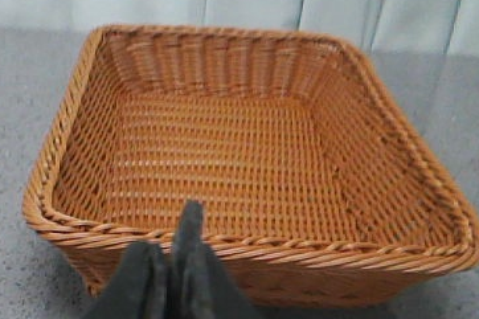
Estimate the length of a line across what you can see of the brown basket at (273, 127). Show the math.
Real size ≈ 24.3 cm
Edge pixels: (38, 157), (449, 176)
Apparent size = √((449 - 38)² + (176 - 157)²) = 411 px
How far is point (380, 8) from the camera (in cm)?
78.3
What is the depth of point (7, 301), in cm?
36.6
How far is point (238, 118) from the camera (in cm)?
57.3
